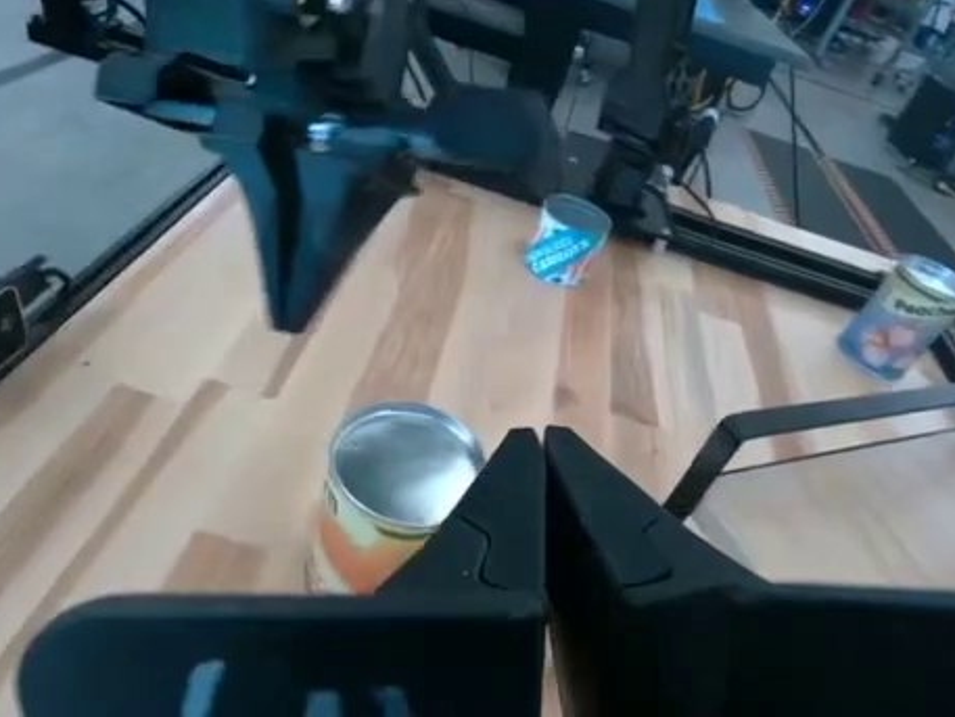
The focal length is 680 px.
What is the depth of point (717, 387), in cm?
56.7
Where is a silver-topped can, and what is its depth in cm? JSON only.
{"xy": [924, 295], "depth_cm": 60.8}
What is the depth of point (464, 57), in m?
1.165
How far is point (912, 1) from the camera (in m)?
5.249
